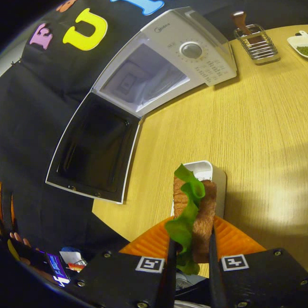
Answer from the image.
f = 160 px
<question>What's the range from the camera to the sandwich at pixel (195, 212)? Use a full sentence.</question>
<answer>The depth of the sandwich at pixel (195, 212) is 10.7cm.</answer>
<question>What's the range from the camera to the microwave at pixel (170, 69)? Use a full sentence.</question>
<answer>The depth of the microwave at pixel (170, 69) is 34.2cm.</answer>
<question>What's the range from the camera to the surface at (284, 73)? Use a full sentence.</question>
<answer>The depth of the surface at (284, 73) is 17.9cm.</answer>
<question>What's the range from the camera to the surface at (231, 92)? Use a full sentence.</question>
<answer>The depth of the surface at (231, 92) is 28.1cm.</answer>
<question>What's the range from the camera to the surface at (246, 80)? Use a full sentence.</question>
<answer>The depth of the surface at (246, 80) is 25.8cm.</answer>
<question>What's the range from the camera to the surface at (89, 203)? Use a full sentence.</question>
<answer>The depth of the surface at (89, 203) is 111.6cm.</answer>
<question>I wonder if the surface at (81, 150) is further away from the camera than the surface at (243, 246). Return a boolean.</question>
<answer>true</answer>
<question>the depth at the surface at (139, 76)? Use a full sentence.</question>
<answer>The estimated depth of the surface at (139, 76) from the camera is 38.5cm.</answer>
